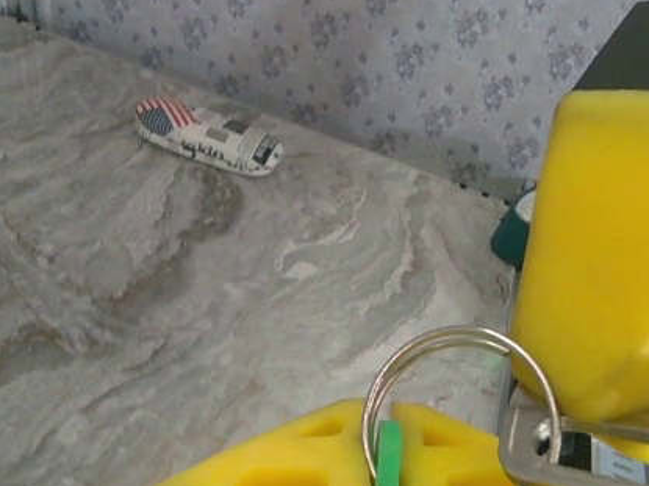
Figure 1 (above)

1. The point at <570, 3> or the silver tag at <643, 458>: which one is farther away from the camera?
the point at <570, 3>
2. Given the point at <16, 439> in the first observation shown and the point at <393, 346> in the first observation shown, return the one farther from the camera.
I think the point at <393, 346> in the first observation shown.
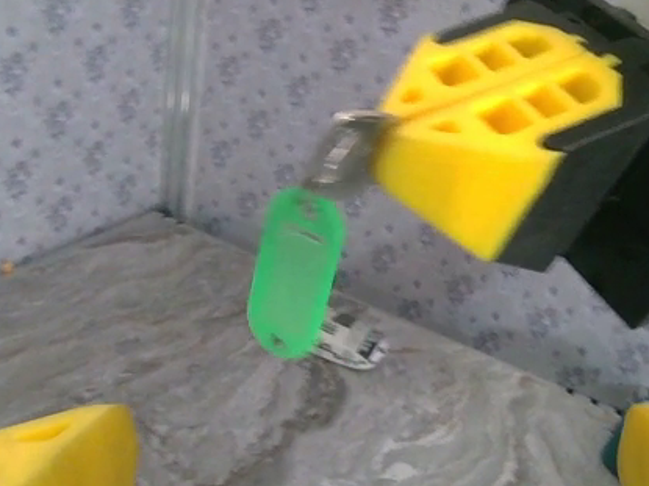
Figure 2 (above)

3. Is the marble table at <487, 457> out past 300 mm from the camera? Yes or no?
yes
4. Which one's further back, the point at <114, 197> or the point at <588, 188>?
The point at <114, 197>.
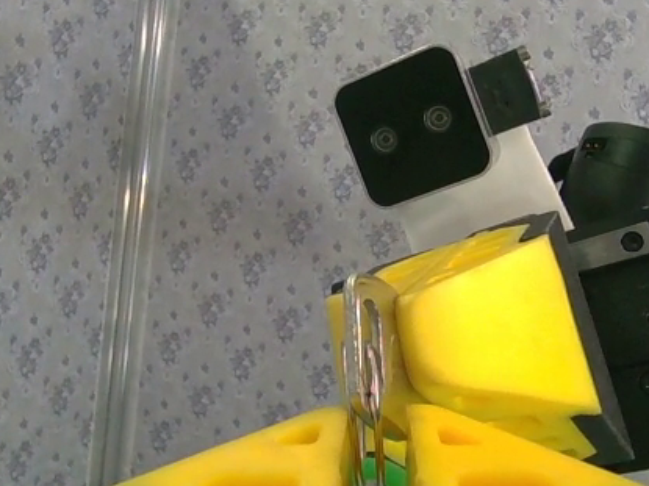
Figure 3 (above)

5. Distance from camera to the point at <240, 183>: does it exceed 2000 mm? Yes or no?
no
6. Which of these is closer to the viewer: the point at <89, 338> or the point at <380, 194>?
Closer: the point at <380, 194>
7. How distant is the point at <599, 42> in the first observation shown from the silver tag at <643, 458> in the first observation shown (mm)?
They're about 704 mm apart.
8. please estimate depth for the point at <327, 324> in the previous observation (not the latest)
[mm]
Looks like 696 mm.
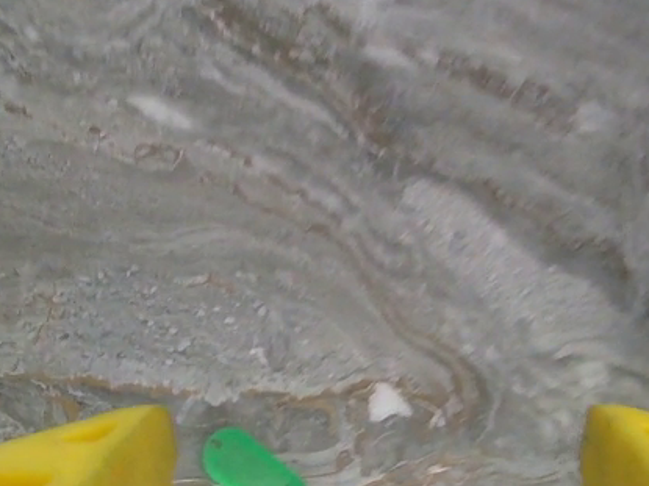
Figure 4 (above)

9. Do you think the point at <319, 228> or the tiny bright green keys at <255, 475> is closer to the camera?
The tiny bright green keys at <255, 475> sits closer.
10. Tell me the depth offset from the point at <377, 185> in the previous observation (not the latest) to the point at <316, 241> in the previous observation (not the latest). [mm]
Something like 616 mm.
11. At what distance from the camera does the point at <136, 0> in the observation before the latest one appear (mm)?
About 848 mm.
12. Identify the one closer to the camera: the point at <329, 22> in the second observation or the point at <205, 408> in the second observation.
The point at <205, 408> in the second observation is nearer the lens.
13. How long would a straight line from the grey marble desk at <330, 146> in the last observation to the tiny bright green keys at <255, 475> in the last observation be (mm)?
~174 mm
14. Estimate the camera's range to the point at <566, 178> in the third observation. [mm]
The depth is 248 mm.
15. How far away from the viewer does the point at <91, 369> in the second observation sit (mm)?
Around 632 mm.
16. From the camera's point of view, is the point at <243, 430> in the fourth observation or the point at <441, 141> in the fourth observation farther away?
I'd go with the point at <441, 141> in the fourth observation.
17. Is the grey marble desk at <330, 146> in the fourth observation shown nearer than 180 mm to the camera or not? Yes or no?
no
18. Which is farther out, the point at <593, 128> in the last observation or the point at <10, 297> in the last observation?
The point at <593, 128> in the last observation is farther.
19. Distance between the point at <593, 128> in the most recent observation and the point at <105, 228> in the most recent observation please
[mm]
Somewhere around 347 mm.
